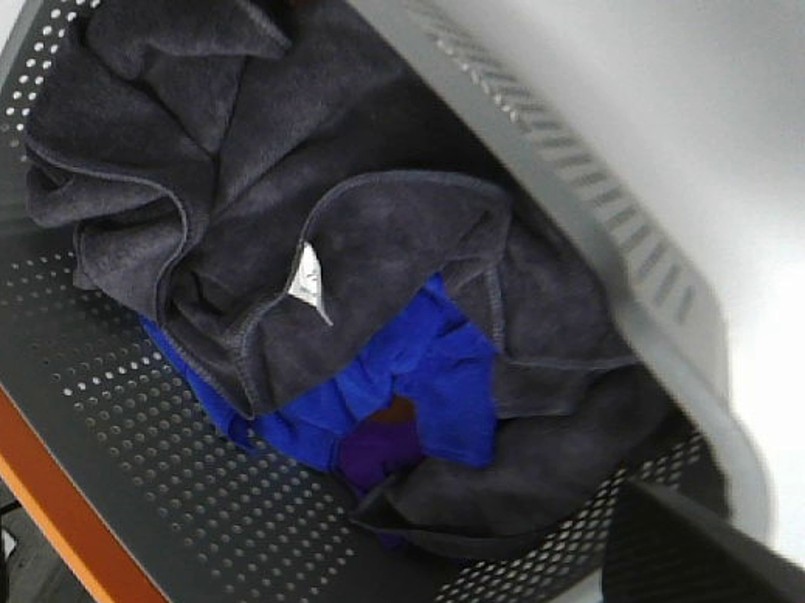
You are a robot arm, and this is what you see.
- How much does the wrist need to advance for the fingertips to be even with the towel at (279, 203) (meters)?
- 0.292 m
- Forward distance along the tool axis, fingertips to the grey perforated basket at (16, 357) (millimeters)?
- 279 mm
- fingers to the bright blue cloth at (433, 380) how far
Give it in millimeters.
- 281 mm
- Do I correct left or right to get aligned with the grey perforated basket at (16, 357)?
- left
